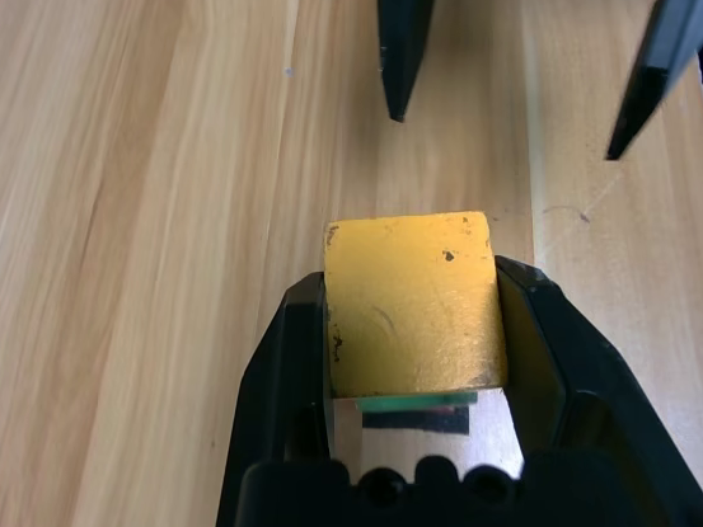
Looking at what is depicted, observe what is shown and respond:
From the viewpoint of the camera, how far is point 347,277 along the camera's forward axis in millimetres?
119

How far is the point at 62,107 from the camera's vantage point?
29.6 centimetres

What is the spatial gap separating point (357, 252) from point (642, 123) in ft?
0.373

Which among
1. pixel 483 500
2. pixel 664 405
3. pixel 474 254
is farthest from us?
pixel 664 405

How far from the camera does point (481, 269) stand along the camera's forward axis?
0.116m

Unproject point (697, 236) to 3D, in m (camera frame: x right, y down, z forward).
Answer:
(0.170, -0.013, 0.249)

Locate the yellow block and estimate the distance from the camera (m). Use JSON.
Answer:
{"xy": [412, 301], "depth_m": 0.115}

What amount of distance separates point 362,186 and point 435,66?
0.275 feet

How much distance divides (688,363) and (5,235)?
0.359m

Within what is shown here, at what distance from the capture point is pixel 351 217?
272 millimetres

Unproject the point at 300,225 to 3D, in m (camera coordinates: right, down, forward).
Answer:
(-0.028, -0.021, 0.274)

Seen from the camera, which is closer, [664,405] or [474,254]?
[474,254]

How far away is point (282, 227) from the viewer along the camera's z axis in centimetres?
27.5

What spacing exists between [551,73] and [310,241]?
6.49 inches

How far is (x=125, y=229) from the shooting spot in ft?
0.915

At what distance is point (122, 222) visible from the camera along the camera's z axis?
27.9 cm

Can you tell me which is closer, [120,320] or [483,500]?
[483,500]

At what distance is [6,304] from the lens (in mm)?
267
